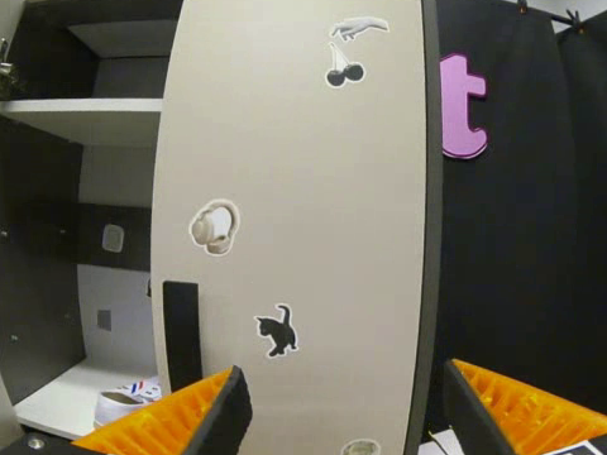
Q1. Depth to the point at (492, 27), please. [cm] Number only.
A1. 84.0

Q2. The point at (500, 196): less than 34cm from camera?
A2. no

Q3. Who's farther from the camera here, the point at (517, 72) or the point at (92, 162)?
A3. point at (517, 72)

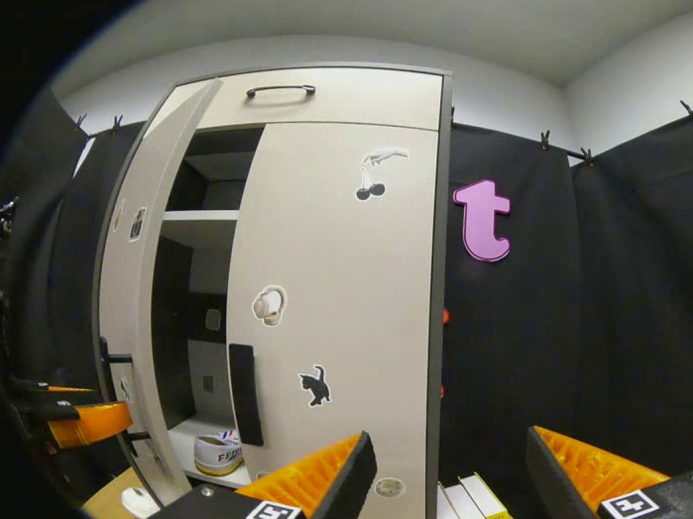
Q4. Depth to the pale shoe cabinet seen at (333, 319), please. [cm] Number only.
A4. 35.3

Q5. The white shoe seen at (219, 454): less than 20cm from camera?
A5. no

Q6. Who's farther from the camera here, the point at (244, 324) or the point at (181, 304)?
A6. point at (181, 304)

